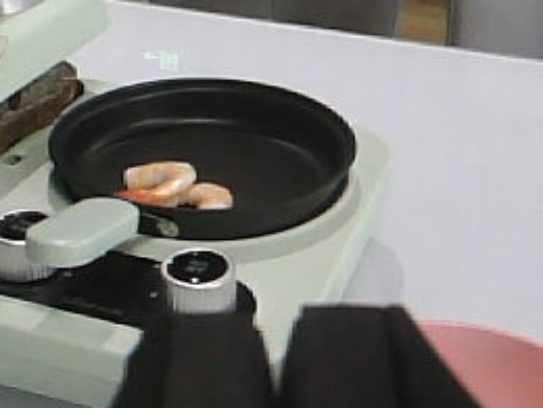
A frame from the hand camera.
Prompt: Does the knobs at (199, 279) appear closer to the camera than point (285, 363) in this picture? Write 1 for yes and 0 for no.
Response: 0

